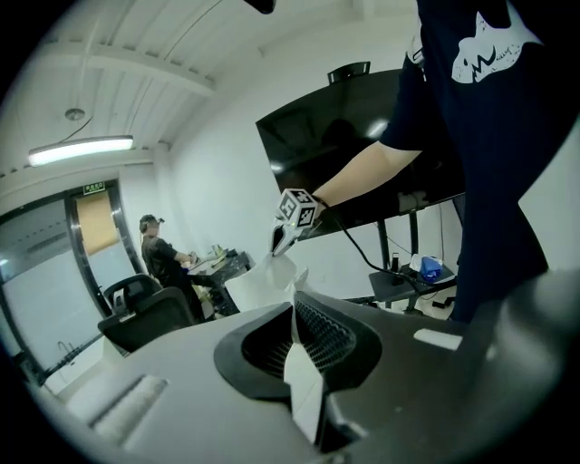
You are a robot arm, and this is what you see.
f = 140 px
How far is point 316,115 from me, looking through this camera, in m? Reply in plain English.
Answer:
The estimated depth of point 316,115 from the camera is 0.531 meters.
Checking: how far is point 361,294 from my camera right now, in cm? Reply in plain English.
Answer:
The depth of point 361,294 is 120.1 centimeters.
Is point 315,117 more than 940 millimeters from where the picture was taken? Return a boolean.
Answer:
false
